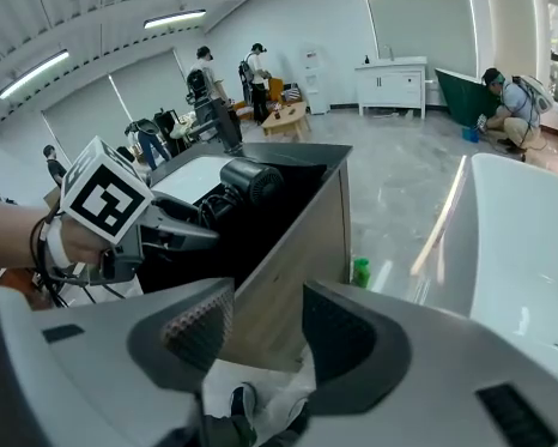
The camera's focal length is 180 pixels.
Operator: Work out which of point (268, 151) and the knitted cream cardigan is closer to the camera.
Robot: There isn't a knitted cream cardigan in this view.
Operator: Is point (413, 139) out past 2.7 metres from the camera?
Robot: No
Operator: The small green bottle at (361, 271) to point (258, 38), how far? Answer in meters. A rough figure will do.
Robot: 4.5 metres
